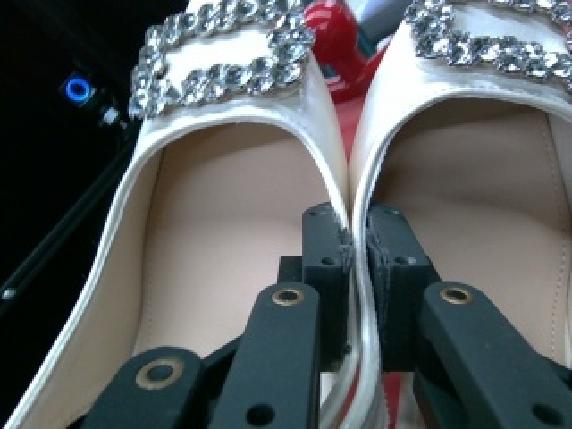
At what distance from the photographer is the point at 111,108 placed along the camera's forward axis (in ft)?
3.677

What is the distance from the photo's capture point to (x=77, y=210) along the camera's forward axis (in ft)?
3.544

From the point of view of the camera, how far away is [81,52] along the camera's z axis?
1058 millimetres

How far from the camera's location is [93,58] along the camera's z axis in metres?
1.065

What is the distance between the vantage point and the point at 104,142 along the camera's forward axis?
44.66 inches

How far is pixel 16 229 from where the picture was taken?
3.266 ft

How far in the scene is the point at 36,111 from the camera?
1.024 metres

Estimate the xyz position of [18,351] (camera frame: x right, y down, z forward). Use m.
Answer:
(-0.635, 0.327, 0.976)

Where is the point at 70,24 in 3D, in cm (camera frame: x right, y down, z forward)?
(-54.6, -48.5, 102.8)

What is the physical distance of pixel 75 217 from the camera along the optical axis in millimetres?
1076

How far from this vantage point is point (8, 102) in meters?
0.979
